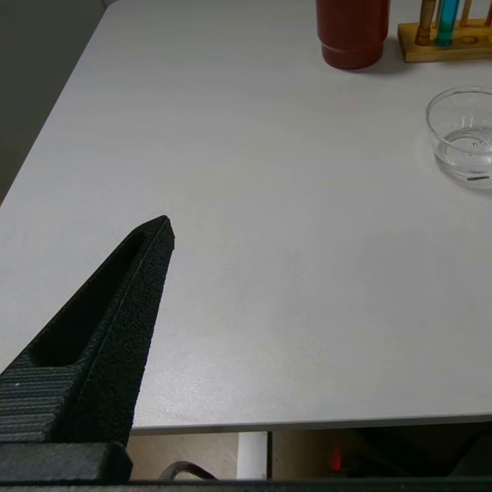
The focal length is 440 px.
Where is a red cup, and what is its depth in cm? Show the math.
Location: (360, 46)
Opposite edges: (318, 34), (387, 34)
Apparent size = 387 - 318 = 69 px
Actual size: about 7.3 cm
Depth = focal length * actual size / apparent size = 440 * 7.3 / 69 = 46.6 cm
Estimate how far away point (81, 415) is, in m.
0.071
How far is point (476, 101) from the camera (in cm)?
40.2
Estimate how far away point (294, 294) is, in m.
0.318
